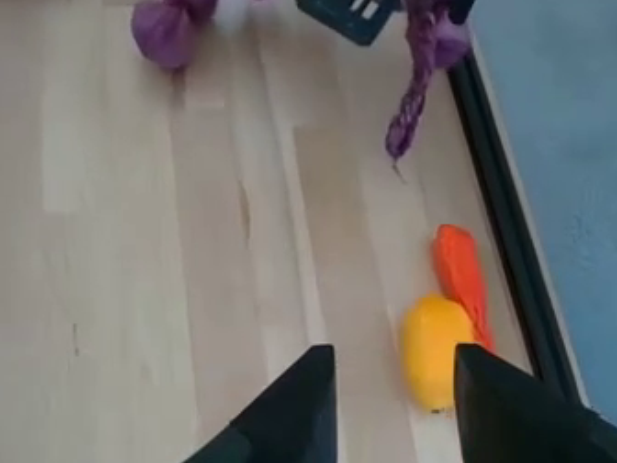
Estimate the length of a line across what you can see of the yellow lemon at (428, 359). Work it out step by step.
Real size ≈ 6.9 cm
Edge pixels: (416, 398), (447, 300)
Size in pixels = √((447 - 416)² + (398 - 300)²) = 103 px
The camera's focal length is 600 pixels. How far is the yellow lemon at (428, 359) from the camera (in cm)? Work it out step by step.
Distance from the camera = focal length × real size / size in pixels = 600 × 6.9 / 103 = 40.2 cm
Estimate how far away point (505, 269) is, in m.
0.463
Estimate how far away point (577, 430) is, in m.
0.071
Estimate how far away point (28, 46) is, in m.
0.469
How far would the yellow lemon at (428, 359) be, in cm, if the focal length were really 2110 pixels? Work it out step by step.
Distance from the camera = focal length × real size / size in pixels = 2110 × 6.9 / 103 = 141.3 cm
